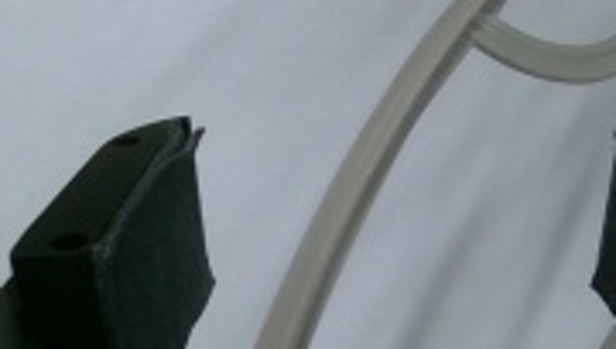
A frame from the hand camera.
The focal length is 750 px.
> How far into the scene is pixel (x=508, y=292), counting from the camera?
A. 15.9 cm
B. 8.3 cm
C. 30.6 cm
C.
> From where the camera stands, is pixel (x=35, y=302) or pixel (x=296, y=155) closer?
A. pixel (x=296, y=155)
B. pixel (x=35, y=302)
B.
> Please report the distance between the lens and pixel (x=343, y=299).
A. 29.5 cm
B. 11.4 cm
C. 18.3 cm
A.
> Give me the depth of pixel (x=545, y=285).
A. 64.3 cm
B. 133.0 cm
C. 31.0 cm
C.
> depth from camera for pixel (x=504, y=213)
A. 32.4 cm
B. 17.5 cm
A.
